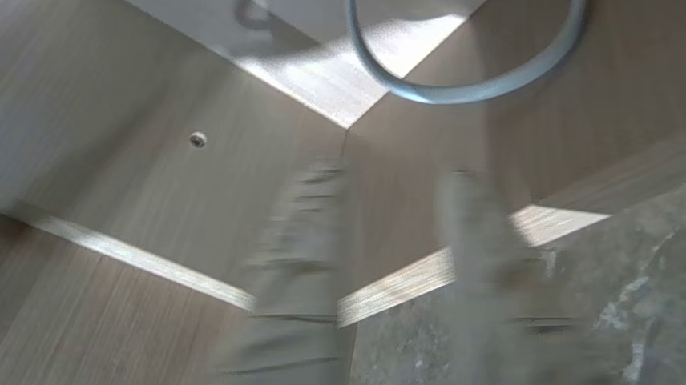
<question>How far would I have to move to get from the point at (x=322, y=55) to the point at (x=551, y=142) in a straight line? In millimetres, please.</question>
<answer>I'd say 142 millimetres.</answer>
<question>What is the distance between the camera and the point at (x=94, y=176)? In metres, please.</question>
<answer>Roughly 0.211 metres from the viewpoint.</answer>
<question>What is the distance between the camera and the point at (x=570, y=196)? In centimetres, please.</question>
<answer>Approximately 14.2 centimetres.</answer>
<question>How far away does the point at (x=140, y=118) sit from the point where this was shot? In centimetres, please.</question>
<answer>23.1 centimetres.</answer>
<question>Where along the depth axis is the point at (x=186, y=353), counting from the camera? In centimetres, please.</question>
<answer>It's roughly 21.1 centimetres from the lens.</answer>
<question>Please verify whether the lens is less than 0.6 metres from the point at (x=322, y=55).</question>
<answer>Yep.</answer>
